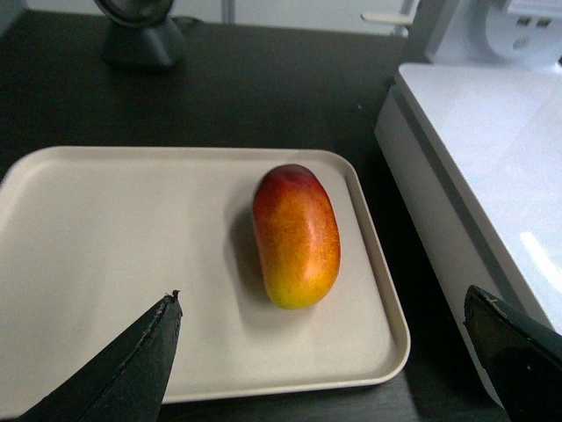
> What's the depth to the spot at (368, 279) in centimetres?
27.3 centimeters
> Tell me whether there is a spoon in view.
No, there is no spoon in view.
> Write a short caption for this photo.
A ripe mango on a beige tray
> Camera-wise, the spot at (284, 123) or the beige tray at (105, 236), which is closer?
The beige tray at (105, 236)
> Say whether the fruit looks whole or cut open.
Whole
